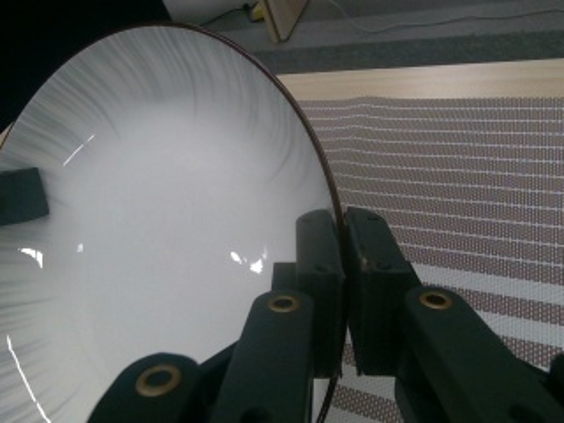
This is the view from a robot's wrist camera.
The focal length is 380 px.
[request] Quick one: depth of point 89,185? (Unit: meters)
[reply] 0.188
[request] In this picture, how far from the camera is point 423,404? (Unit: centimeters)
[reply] 6.4
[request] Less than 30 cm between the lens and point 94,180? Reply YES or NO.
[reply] YES.
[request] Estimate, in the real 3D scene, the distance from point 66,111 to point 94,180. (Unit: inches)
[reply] 1.3
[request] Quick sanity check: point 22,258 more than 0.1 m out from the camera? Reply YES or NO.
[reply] YES.
